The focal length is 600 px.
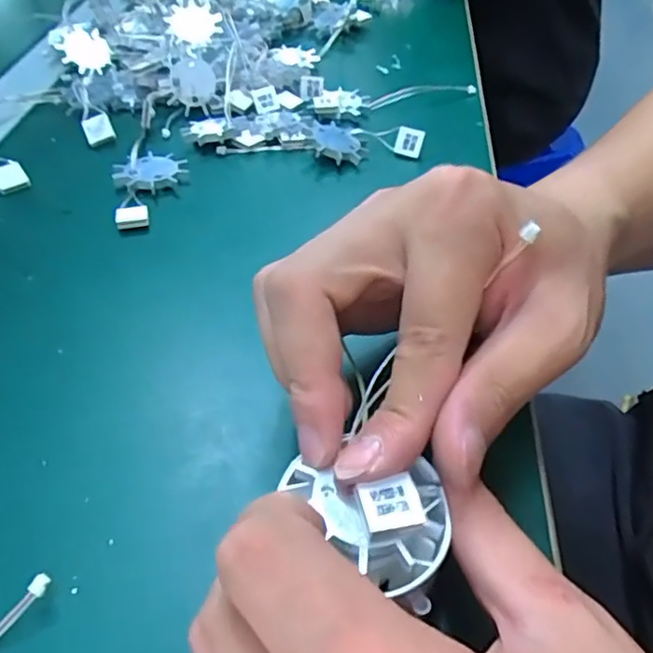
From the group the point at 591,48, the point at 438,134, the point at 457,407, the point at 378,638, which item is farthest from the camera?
the point at 591,48

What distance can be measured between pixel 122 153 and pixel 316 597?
0.313 meters

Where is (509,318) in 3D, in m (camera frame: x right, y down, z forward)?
(0.058, -0.002, 0.189)

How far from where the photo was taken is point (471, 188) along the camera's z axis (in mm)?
176

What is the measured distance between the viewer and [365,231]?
18.8cm

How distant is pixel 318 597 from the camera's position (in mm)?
108

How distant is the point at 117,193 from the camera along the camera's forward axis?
0.328 metres

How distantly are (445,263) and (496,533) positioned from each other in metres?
0.075

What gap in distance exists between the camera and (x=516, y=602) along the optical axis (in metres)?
0.142

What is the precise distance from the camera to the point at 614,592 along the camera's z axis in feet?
1.070

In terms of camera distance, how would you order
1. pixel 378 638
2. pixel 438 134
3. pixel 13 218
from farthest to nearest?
pixel 438 134 → pixel 13 218 → pixel 378 638

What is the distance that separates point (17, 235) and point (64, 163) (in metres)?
0.063

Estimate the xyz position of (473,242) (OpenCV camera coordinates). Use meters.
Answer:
(0.042, -0.024, 0.173)

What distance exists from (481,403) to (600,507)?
0.803 feet

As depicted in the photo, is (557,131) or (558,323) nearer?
(558,323)

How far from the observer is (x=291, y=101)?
1.308 feet

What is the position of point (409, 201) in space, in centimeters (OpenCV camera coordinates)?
(2.6, -3.9, 18.7)

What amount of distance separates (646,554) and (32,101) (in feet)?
1.466

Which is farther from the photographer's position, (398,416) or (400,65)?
(400,65)

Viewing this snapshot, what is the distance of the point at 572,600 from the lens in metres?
0.139

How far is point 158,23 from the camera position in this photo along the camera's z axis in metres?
0.424

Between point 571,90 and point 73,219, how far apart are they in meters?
0.787
